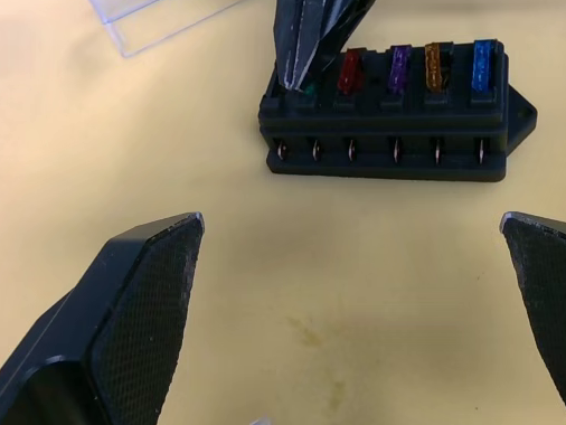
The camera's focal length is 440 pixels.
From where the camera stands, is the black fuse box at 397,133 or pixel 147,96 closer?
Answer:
the black fuse box at 397,133
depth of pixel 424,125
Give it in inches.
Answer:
5.7 in
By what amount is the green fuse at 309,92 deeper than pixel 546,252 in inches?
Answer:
2.9 in
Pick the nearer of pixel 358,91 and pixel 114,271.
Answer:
pixel 114,271
